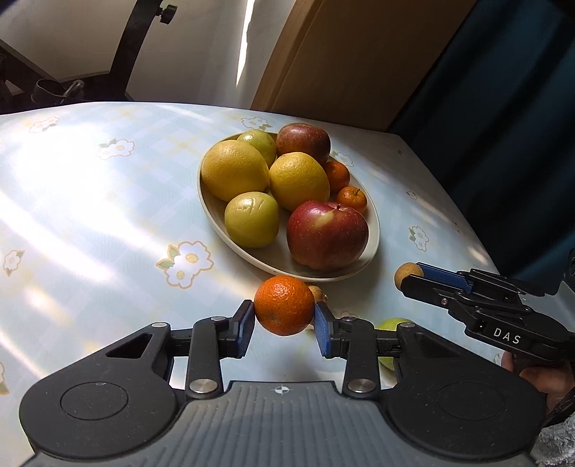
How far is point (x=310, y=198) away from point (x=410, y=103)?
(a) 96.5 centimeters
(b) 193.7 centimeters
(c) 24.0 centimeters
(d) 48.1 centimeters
(d) 48.1 centimeters
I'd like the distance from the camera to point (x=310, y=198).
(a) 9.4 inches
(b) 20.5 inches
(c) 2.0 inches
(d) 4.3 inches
(a) 9.4 inches
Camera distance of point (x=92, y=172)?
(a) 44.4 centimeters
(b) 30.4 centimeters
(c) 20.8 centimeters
(c) 20.8 centimeters
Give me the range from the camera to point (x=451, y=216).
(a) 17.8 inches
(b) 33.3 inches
(a) 17.8 inches
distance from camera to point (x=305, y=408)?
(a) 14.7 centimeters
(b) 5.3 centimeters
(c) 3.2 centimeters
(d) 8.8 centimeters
(b) 5.3 centimeters
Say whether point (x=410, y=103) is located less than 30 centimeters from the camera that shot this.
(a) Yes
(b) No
(b) No
